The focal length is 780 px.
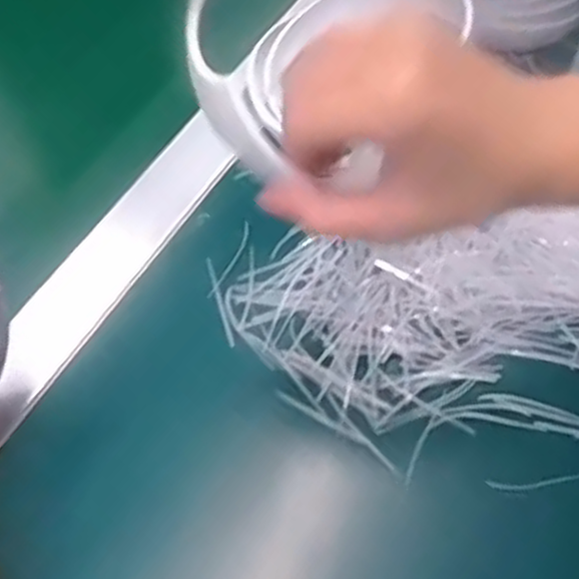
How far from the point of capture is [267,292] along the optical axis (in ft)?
1.355

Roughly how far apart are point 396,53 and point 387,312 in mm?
181

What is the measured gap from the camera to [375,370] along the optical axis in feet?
1.288

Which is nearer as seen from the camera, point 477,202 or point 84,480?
point 477,202

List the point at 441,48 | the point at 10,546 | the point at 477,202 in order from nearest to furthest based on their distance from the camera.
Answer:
the point at 441,48 < the point at 477,202 < the point at 10,546

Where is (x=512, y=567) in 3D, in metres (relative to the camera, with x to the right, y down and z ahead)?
(0.095, 0.116, 0.363)

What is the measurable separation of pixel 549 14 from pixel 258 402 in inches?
11.49

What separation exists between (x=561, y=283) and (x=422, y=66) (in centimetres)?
20.7

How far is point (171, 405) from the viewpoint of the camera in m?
0.387

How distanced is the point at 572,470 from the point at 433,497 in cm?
6.4

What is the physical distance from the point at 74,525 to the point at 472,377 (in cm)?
19.4

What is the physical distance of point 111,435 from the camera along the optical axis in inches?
14.83

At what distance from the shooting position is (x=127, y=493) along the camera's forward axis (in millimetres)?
368

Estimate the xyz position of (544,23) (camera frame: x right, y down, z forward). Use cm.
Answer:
(15.8, -16.5, 46.8)

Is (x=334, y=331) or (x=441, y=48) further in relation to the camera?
(x=334, y=331)

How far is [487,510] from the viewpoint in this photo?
0.371 metres

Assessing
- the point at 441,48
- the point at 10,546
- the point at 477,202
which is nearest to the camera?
the point at 441,48

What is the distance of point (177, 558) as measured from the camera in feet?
1.186

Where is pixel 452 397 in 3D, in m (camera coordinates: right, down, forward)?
(0.077, 0.049, 0.389)

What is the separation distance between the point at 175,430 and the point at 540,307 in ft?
0.626

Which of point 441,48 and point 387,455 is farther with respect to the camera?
point 387,455

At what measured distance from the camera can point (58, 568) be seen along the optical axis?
0.348m

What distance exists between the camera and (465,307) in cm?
40.2
